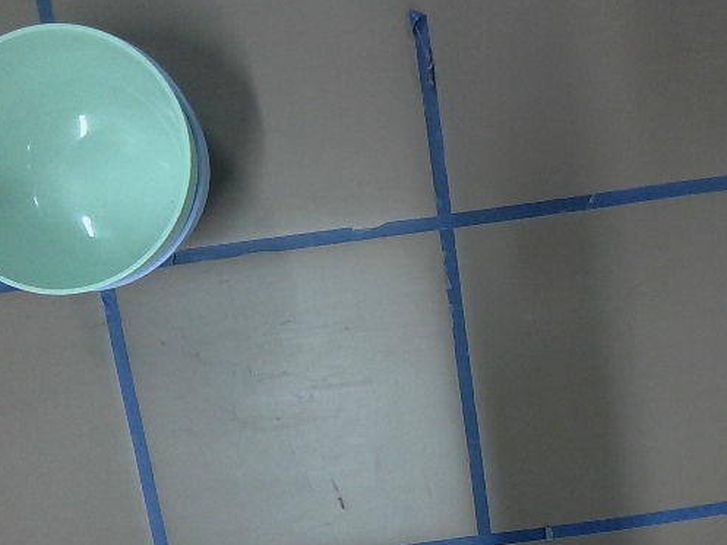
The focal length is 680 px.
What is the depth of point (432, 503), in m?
0.504
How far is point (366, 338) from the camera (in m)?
0.482
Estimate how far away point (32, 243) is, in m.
0.418
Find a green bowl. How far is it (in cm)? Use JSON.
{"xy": [82, 149], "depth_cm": 44.4}
